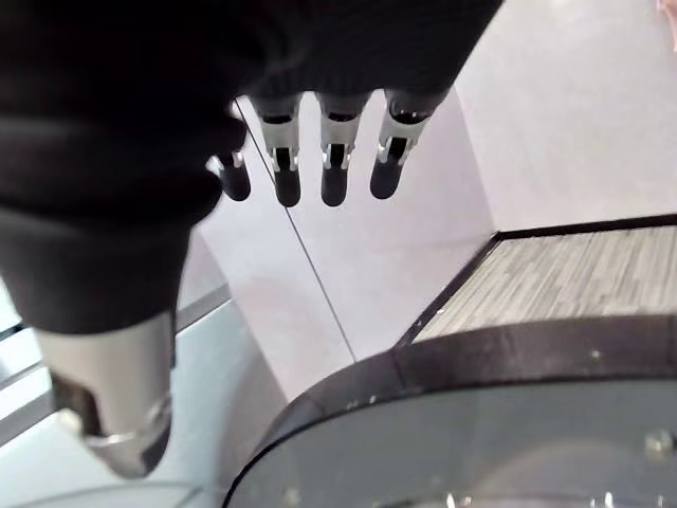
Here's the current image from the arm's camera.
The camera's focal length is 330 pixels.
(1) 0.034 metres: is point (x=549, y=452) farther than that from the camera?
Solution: Yep.
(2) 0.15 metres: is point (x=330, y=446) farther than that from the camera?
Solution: Nope.
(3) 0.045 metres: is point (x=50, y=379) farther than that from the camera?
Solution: Yep.
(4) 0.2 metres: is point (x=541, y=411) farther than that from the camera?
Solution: Nope.
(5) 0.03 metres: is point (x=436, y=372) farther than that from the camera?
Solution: Yep.
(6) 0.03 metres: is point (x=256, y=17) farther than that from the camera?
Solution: Yep.
